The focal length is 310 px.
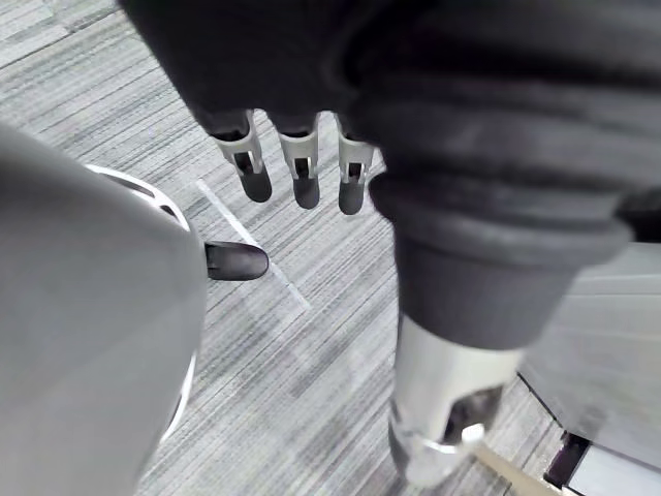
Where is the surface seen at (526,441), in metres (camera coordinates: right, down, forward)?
(0.446, 0.433, 0.733)

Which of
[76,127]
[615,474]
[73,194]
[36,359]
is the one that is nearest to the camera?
[36,359]

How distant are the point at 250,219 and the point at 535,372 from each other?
699 millimetres

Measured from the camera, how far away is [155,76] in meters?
0.559

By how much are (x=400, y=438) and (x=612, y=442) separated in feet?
3.002

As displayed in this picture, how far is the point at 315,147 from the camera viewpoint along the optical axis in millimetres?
148

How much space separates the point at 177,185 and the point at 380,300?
446 mm

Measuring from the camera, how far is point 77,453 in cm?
14.3

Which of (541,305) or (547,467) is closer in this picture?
(541,305)

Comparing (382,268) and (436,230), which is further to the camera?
(382,268)

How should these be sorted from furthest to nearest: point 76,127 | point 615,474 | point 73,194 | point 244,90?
point 615,474, point 76,127, point 73,194, point 244,90

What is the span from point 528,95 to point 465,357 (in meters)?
0.044

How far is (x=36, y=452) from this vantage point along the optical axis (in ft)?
0.410

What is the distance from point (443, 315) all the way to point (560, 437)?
988 mm

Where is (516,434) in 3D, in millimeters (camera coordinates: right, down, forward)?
(420, 412, 727)

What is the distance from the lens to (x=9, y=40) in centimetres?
49.5

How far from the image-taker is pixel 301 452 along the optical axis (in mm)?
571

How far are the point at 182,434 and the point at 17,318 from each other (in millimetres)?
495

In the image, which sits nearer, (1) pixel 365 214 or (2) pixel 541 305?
(2) pixel 541 305

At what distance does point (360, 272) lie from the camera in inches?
25.56

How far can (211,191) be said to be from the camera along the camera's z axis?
0.571 m

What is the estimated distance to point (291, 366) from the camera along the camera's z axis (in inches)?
22.97

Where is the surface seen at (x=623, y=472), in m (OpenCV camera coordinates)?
(0.609, 0.456, 0.647)
